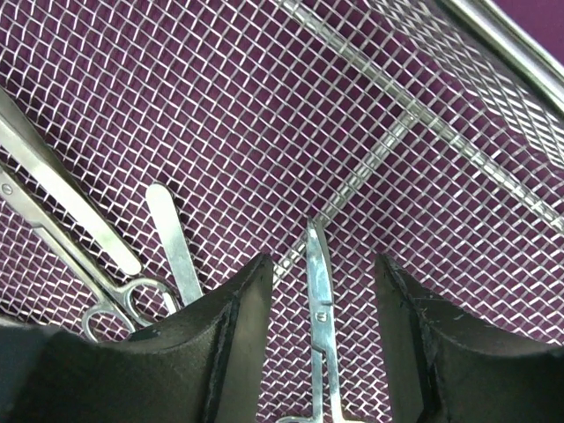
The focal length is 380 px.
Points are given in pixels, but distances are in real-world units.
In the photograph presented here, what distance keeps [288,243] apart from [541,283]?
0.338 feet

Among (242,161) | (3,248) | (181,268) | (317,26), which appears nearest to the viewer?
(317,26)

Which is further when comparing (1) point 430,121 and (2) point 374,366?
(2) point 374,366

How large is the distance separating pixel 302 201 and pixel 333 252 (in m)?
0.025

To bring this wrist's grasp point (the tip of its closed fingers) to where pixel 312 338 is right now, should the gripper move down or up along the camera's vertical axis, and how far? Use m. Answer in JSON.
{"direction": "down", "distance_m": 0.038}

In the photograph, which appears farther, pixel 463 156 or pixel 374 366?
pixel 374 366

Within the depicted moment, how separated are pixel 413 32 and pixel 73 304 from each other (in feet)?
0.621

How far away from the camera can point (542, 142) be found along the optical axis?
0.110 metres

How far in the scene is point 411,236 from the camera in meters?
0.147

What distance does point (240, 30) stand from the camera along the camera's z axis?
134mm

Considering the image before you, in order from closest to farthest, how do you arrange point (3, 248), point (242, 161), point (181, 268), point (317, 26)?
point (317, 26)
point (242, 161)
point (181, 268)
point (3, 248)

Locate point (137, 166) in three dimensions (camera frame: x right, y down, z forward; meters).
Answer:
(-0.057, -0.018, 0.159)

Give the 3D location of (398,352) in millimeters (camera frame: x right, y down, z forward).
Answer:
(27, 33, 86)

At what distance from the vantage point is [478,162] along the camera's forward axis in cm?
13.1

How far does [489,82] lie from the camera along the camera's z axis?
0.326 feet

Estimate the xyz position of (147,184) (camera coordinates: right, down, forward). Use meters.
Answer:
(-0.054, -0.011, 0.162)

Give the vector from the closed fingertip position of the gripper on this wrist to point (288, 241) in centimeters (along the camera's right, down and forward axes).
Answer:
(-1.3, -0.7, 1.0)

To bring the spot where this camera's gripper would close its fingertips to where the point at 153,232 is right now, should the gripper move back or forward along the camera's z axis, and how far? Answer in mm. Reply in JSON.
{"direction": "forward", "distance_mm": 20}

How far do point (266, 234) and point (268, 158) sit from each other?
32 mm

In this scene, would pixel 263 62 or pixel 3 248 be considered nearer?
pixel 263 62

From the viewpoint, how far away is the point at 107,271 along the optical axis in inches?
7.16

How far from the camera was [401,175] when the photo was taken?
5.43 inches

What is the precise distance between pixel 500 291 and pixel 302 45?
124mm

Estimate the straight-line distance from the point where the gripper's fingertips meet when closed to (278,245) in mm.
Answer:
21

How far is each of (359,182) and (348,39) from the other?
0.051 metres

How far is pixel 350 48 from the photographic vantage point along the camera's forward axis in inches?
5.01

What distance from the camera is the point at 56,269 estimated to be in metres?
0.186
